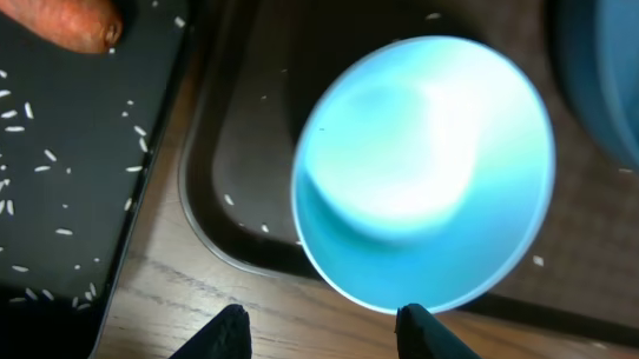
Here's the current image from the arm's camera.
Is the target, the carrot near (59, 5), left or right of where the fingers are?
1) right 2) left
2) left

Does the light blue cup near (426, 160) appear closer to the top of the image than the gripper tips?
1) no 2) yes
2) yes

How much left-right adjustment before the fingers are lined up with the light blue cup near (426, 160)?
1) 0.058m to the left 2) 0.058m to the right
2) 0.058m to the right

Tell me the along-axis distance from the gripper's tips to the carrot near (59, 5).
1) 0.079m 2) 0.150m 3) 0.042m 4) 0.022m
1) 0.079m

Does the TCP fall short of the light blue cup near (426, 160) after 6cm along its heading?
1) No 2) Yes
2) Yes

